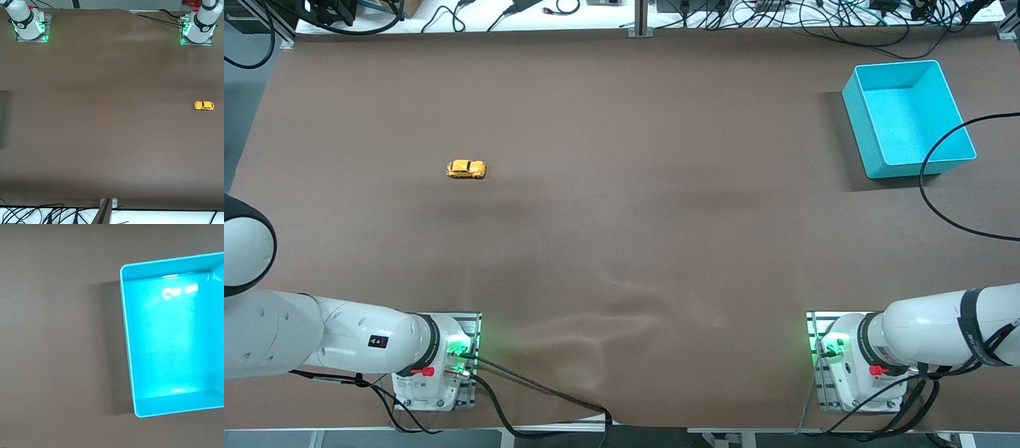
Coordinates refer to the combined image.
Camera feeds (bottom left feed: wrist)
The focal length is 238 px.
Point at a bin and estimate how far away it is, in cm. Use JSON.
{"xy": [181, 333], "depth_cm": 58.8}
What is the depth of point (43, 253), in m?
0.56
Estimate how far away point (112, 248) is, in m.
0.56
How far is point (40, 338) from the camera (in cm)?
58.9
